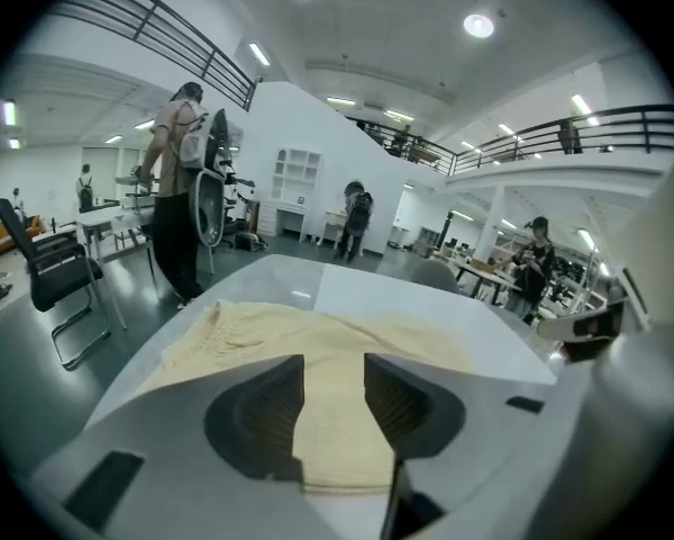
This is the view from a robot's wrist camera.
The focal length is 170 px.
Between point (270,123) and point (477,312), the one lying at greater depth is point (270,123).
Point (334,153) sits 10.7 ft from the camera.
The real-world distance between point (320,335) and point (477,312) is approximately 2.0 ft.
